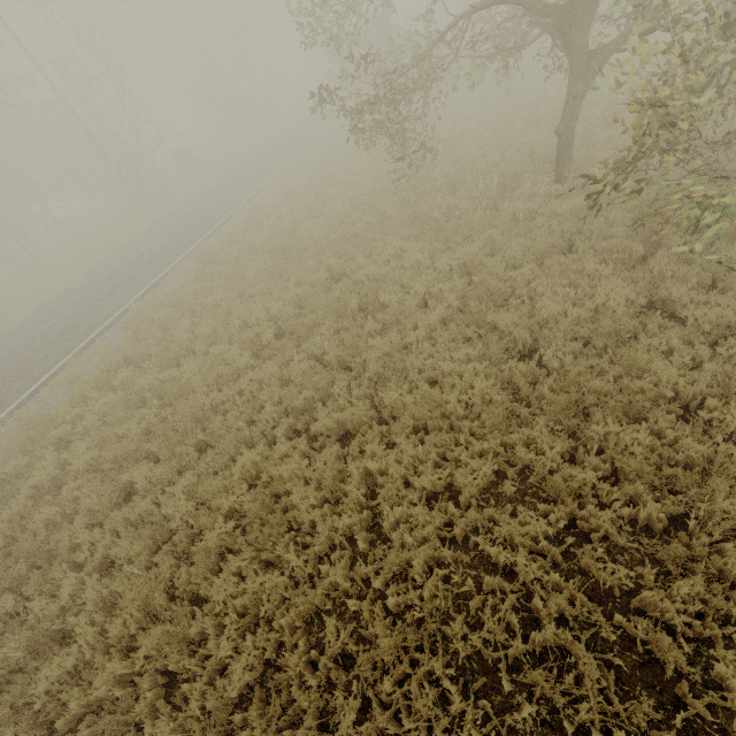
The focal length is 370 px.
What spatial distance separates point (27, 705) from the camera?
475 cm

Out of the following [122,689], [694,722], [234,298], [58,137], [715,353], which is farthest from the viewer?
[58,137]

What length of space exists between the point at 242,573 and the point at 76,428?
22.6 feet

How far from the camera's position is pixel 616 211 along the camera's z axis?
8.64 meters

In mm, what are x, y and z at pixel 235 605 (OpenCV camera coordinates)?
(-1836, 3282, 5086)

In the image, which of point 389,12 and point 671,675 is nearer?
point 671,675

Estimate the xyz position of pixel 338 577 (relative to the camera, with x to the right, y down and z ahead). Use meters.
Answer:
(-0.38, 2.74, 4.81)

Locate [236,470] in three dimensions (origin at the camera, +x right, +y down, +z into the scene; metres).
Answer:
(-2.31, 1.81, 6.46)

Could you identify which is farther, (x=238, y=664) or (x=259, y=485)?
(x=259, y=485)

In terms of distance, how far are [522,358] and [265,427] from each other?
496cm

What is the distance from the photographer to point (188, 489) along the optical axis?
6699mm

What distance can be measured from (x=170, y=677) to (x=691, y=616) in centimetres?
617

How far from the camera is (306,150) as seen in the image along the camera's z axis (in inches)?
906

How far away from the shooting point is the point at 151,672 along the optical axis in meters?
4.54

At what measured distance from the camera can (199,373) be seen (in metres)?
8.99

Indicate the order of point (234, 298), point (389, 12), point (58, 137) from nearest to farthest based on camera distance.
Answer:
point (234, 298) < point (389, 12) < point (58, 137)

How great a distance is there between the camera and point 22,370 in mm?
12250

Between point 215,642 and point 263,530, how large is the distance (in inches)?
54.2

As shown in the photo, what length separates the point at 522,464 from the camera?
5254 mm

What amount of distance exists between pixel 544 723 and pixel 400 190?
14.2 meters

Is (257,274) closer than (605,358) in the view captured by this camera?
No

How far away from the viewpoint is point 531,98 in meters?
16.1
